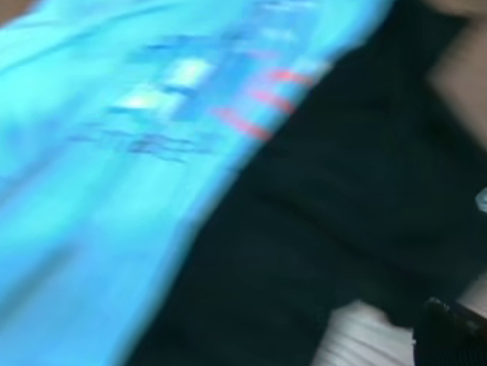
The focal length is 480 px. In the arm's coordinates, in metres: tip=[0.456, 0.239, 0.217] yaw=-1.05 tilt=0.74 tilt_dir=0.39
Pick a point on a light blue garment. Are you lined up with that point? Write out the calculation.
Light blue garment: at (78, 126)
Spot straight below the gripper: (153, 290)
Offset right in the image ~ -0.051 m
Offset up in the image ~ 0.100 m
Image right, in the arm's axes = (cos(yaw), sin(yaw)) = (cos(-1.05), sin(-1.05)) = (0.498, -0.867)
Image up, in the arm's axes = (-sin(yaw), cos(yaw)) = (0.867, 0.498)
Move = offset right * image right + offset up * image up = -0.051 * (0.498, -0.867) + 0.100 * (0.867, 0.498) = (0.061, 0.094) m
Goal = tip + move = (0.456, 0.239) + (0.061, 0.094) = (0.517, 0.333) m
Distance to move = sqrt(0.061**2 + 0.094**2) = 0.112 m
Lined up (within 0.02 m)? 0.112 >= 0.02, so no
